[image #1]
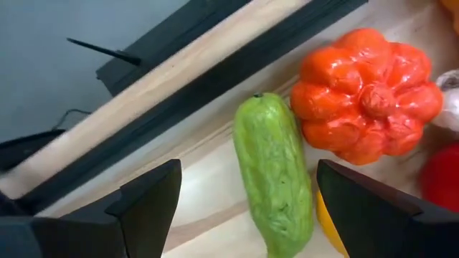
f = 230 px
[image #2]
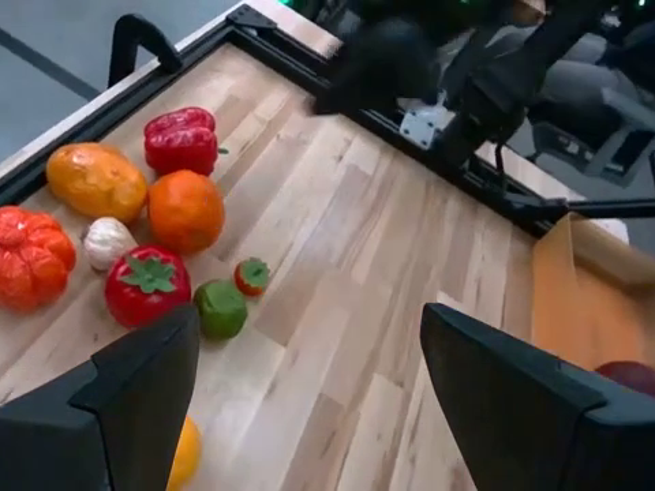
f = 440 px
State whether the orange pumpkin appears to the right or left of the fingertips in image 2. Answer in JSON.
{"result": "left"}
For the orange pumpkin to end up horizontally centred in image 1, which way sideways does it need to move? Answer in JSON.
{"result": "left"}
